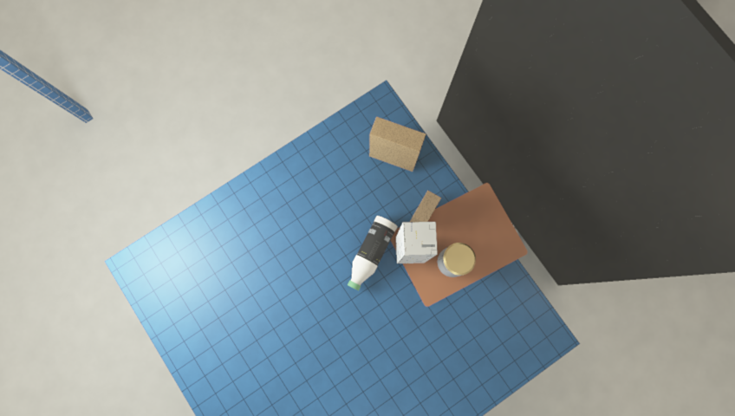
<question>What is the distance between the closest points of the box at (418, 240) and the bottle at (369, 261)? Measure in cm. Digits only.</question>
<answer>0.8</answer>
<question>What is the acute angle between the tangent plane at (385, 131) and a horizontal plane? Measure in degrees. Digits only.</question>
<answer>0</answer>
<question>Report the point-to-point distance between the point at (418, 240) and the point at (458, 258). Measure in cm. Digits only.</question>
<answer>17.2</answer>
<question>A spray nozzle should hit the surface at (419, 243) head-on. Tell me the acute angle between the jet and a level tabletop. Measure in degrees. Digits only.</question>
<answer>90</answer>
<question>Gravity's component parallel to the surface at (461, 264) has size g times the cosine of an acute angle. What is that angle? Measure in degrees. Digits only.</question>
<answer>90</answer>
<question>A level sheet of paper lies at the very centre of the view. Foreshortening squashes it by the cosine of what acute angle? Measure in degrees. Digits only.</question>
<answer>10</answer>
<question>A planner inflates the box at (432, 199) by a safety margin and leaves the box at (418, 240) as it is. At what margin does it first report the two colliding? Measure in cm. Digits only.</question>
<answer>1.6</answer>
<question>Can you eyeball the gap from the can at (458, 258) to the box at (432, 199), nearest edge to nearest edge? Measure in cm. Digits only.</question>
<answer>7.2</answer>
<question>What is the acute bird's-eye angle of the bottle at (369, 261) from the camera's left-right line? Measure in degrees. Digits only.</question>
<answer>63</answer>
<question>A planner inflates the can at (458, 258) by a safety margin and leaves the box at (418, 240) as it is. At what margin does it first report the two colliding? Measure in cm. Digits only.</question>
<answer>3.3</answer>
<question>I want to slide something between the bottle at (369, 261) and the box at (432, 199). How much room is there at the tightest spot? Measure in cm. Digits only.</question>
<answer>3.4</answer>
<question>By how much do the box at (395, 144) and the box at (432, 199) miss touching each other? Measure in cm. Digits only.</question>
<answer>7.6</answer>
